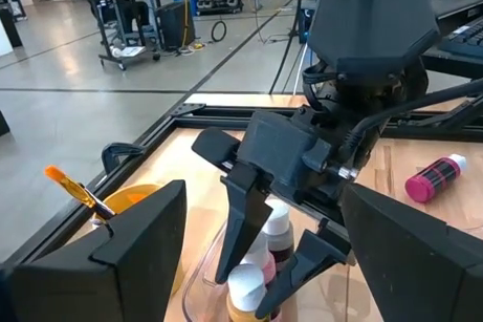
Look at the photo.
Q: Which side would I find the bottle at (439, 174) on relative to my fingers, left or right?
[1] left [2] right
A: 2
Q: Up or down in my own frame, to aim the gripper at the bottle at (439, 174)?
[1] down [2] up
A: 1
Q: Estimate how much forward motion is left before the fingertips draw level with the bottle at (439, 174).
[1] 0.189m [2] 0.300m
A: 2
